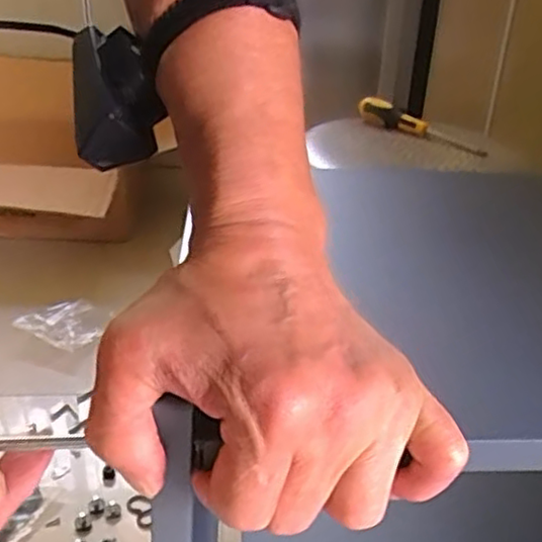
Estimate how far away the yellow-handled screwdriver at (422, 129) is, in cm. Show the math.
Edge pixels: (357, 105), (486, 151)
Real span parallel to the image plane ≈ 18.4 cm
Span in pixels = √((486 − 357)² + (151 − 105)²) = 137 px
Focal length ≈ 670 px
Depth = focal length × real span / span in pixels = 670 × 18.4 / 137 = 90.0 cm
